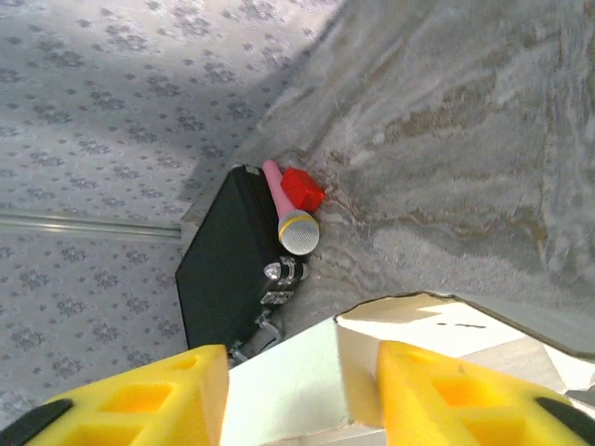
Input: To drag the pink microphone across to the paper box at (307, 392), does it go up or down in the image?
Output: Down
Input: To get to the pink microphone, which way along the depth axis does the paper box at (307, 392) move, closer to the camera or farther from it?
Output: Farther
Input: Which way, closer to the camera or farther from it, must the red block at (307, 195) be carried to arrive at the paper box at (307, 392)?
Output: Closer
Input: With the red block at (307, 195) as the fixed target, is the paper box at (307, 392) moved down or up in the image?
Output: Up
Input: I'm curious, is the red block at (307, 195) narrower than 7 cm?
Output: Yes
